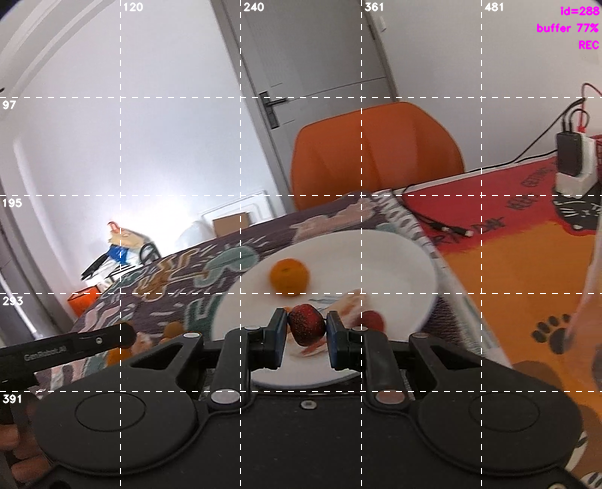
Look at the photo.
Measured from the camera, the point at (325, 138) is seven hundred forty-four millimetres away.
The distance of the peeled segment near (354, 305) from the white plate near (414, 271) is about sixty-three millimetres.
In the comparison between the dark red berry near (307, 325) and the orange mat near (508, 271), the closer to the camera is the dark red berry.
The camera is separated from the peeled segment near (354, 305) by two hundred thirty-four millimetres.
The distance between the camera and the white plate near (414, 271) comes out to two hundred thirty-nine millimetres.
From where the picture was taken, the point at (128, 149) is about one thousand five hundred sixty-four millimetres away.
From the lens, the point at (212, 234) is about one thousand seven hundred seventy-two millimetres away.
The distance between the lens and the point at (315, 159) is seven hundred thirty-six millimetres.
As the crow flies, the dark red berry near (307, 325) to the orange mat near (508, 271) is two hundred thirty-nine millimetres.
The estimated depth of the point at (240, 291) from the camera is two hundred ninety-five millimetres.
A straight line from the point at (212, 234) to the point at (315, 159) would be one thousand two hundred thirty-three millimetres long.
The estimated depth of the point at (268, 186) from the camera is one thousand seven hundred thirty-six millimetres.
